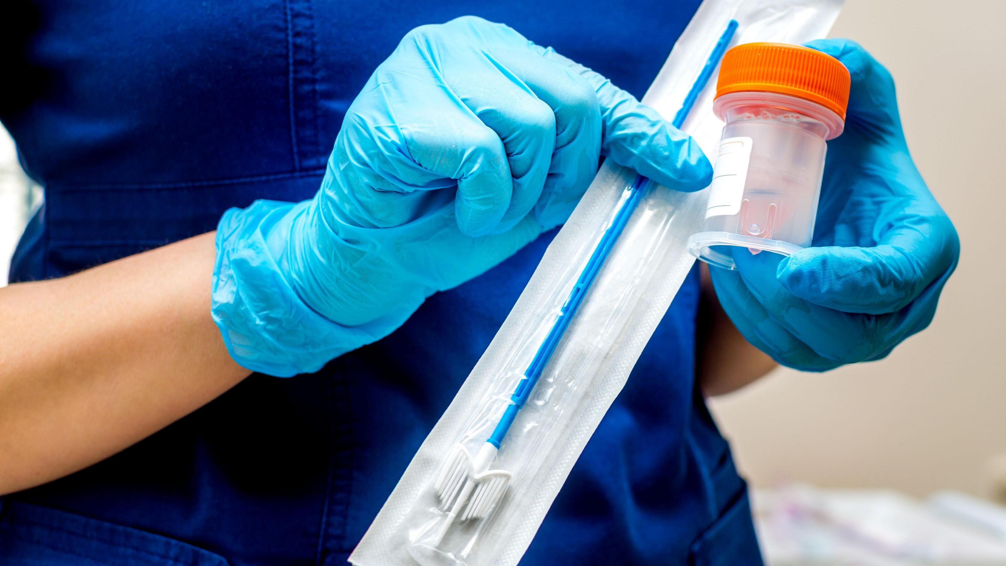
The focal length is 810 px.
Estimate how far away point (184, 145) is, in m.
0.314
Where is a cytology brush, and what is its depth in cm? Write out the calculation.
Pixel: (477, 475)
Opposite edges: (437, 544), (734, 24)
Span in pixels = sqrt((734 - 437)^2 + (544 - 24)^2) = 599 px
True span: about 19.8 cm
Distance = focal length * true span / span in pixels = 810 * 19.8 / 599 = 26.8 cm
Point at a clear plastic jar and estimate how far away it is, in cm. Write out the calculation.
Pixel: (769, 152)
Opposite edges: (732, 267), (795, 45)
Span in pixels = sqrt((795 - 732)^2 + (267 - 45)^2) = 231 px
True span: about 7.2 cm
Distance = focal length * true span / span in pixels = 810 * 7.2 / 231 = 25.2 cm
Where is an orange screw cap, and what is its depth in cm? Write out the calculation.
Pixel: (786, 74)
Opposite edges: (720, 64), (849, 83)
Span in pixels = sqrt((849 - 720)^2 + (83 - 64)^2) = 130 px
True span: about 4.0 cm
Distance = focal length * true span / span in pixels = 810 * 4.0 / 130 = 24.9 cm
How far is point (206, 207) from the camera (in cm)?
32.2
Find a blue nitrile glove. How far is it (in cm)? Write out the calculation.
Pixel: (430, 190)
Opposite edges: (216, 319), (607, 82)
Span in pixels = sqrt((607 - 216)^2 + (319 - 82)^2) = 457 px
True span: about 15.7 cm
Distance = focal length * true span / span in pixels = 810 * 15.7 / 457 = 27.8 cm
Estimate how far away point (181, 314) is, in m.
0.293
